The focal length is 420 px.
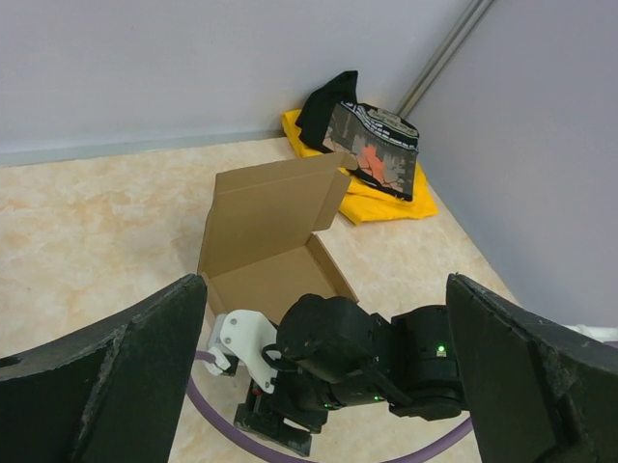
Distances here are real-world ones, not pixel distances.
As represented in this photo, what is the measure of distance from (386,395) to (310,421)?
0.12 m

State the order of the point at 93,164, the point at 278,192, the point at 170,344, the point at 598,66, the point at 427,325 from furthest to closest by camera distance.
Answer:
the point at 598,66 → the point at 93,164 → the point at 278,192 → the point at 427,325 → the point at 170,344

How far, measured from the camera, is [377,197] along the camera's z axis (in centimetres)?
79.6

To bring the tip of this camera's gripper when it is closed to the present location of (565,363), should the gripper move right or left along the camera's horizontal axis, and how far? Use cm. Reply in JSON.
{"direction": "right", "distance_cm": 4.1}

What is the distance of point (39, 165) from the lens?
1.932 ft

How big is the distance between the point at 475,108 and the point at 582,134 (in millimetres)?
223

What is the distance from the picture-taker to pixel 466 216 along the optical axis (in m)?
0.95

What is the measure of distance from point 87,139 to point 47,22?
0.19m

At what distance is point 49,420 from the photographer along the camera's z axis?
0.220ft

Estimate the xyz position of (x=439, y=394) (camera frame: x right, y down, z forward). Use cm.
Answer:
(9.7, 12.1, 30.3)

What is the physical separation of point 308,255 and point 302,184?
164 mm

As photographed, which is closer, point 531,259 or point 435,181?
point 531,259

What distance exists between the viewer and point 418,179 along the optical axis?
2.929ft

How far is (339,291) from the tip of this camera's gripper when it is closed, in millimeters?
523

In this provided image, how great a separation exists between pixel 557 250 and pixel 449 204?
25.3 cm

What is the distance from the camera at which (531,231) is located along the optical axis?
849 mm

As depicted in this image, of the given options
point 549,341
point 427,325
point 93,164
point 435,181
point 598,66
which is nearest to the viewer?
point 549,341

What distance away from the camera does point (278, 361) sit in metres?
0.38

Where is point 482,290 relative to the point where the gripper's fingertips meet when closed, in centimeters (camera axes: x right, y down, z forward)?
(4.6, -0.2, -2.8)

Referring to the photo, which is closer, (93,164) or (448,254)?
(93,164)

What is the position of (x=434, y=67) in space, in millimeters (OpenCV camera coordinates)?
(282, -371, 926)

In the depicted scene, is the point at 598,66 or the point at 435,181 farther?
the point at 435,181

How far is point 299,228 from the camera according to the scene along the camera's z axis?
2.088 ft

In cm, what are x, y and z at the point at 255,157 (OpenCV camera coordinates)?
(-9.7, -13.5, 76.8)

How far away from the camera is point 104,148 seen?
65.3cm

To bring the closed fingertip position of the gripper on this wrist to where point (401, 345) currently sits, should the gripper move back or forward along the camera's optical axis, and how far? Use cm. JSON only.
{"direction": "forward", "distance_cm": 19.5}

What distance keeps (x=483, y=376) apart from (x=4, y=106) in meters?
0.64
